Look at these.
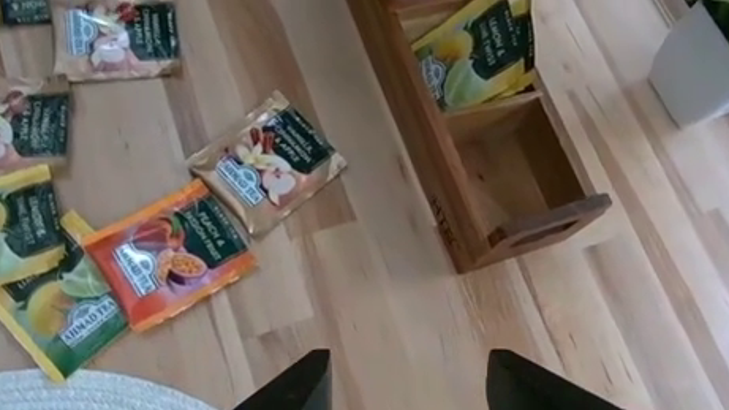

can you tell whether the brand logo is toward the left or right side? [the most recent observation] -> left
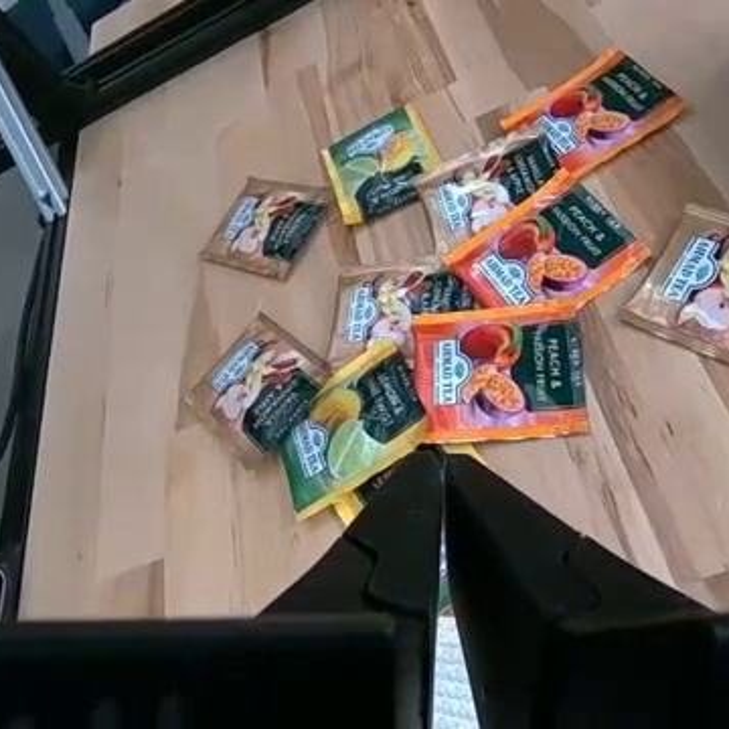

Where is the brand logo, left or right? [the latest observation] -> right
